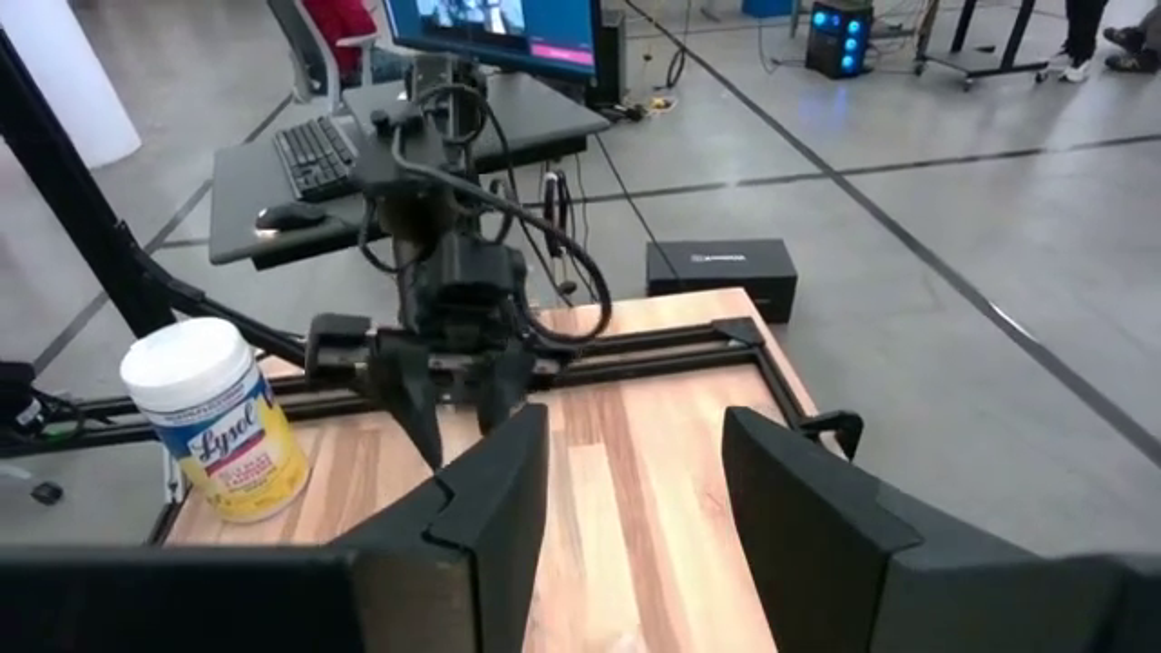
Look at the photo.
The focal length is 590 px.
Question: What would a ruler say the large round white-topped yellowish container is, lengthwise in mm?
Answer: 225

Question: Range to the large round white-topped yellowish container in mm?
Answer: 537

